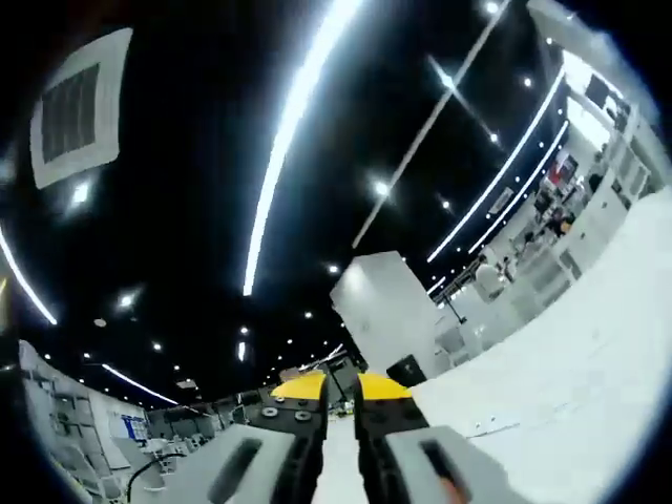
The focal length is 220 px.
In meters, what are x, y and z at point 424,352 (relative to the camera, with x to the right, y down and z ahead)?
(1.170, 1.159, 2.691)

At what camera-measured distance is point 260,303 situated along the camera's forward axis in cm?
366.7

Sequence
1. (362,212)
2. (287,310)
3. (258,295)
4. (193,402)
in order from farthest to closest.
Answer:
(193,402)
(287,310)
(258,295)
(362,212)

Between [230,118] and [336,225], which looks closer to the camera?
[230,118]

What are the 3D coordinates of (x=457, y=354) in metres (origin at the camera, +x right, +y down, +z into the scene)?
(1.400, 1.031, 2.196)

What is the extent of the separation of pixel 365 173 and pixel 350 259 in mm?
1547

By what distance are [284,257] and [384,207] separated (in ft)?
5.652

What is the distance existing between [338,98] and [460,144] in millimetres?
2306

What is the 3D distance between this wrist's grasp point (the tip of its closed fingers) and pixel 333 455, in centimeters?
73.5

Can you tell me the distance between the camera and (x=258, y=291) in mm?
3414

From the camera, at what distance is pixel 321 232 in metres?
3.098

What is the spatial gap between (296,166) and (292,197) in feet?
1.346

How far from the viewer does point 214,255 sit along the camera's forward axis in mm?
2518

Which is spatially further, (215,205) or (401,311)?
(401,311)

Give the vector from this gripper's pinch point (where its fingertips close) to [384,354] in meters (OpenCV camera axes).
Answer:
(0.672, 1.240, 2.925)

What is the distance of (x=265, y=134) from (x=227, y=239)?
1336 mm

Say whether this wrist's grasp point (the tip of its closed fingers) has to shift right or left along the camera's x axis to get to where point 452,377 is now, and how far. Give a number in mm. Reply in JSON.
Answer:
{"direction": "right", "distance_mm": 479}

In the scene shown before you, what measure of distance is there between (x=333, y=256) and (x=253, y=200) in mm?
1725

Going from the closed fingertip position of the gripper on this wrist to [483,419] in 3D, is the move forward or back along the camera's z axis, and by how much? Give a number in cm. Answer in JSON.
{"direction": "forward", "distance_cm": 16.0}

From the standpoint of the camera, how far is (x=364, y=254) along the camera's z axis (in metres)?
3.842

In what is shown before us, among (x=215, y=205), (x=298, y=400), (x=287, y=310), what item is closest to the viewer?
(x=298, y=400)

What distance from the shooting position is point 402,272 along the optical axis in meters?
3.650

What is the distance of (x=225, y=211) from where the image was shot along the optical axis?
2.161 metres

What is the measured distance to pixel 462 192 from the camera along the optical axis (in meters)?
3.826

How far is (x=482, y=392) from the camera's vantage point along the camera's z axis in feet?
1.388

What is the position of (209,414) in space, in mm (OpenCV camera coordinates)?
(-4202, 4786, 5072)

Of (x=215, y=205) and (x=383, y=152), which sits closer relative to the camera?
(x=215, y=205)
